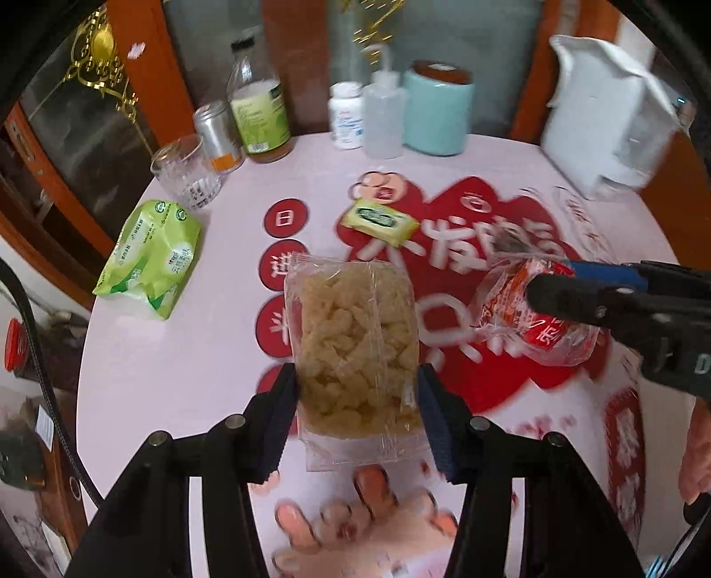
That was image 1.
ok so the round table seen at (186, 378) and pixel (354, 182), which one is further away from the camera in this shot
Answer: Pixel (354, 182)
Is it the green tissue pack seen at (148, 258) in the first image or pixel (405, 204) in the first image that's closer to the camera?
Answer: The green tissue pack seen at (148, 258) in the first image
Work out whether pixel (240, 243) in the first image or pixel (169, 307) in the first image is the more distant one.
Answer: Pixel (240, 243) in the first image
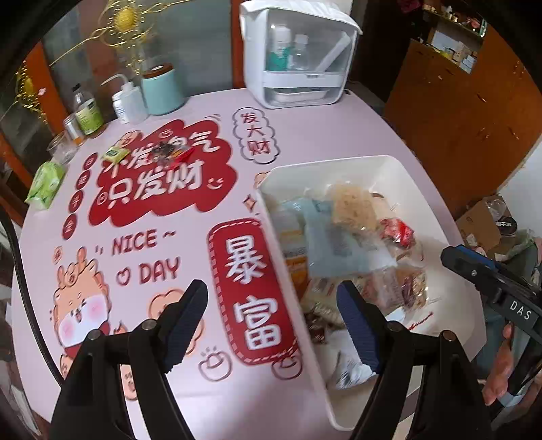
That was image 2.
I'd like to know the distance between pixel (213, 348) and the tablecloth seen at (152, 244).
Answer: 18.3 centimeters
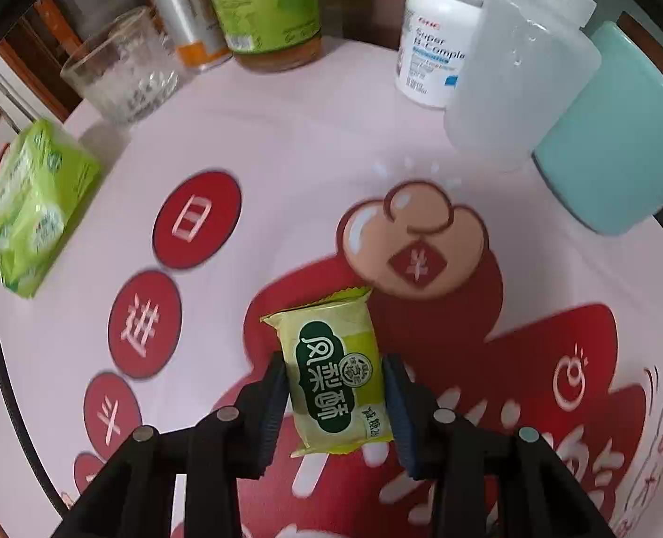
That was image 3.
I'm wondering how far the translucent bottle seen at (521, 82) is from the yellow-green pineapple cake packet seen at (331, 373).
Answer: 14.9 centimeters
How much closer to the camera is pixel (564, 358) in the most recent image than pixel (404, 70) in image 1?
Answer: 16.3 centimeters
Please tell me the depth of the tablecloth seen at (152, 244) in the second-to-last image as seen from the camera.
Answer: 29.2 centimeters
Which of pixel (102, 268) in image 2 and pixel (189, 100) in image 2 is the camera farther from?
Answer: Pixel (189, 100) in image 2
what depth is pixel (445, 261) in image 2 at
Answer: 13.0 centimeters
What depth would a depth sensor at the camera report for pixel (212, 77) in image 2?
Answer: 51.6 centimeters
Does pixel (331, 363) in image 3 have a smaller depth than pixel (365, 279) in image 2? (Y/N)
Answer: Y
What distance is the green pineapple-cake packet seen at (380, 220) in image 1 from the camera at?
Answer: 27.4 centimeters
